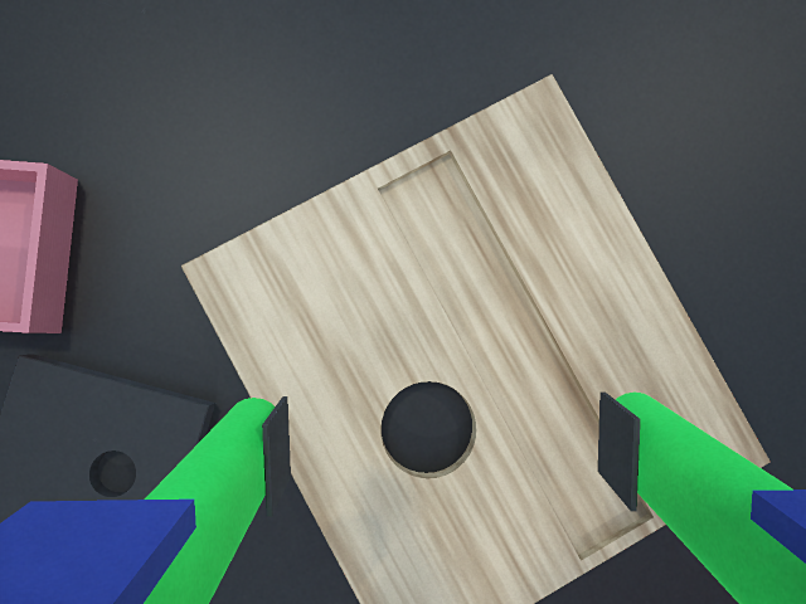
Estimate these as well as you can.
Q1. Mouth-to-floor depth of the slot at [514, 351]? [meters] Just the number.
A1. 0.005

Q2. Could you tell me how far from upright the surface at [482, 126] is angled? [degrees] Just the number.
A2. 90

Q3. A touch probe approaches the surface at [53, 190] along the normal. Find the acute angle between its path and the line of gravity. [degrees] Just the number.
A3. 90

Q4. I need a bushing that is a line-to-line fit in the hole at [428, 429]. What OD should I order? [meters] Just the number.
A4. 0.039

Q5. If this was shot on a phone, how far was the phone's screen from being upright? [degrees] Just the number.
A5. 85

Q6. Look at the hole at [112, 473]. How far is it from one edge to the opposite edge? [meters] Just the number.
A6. 0.018

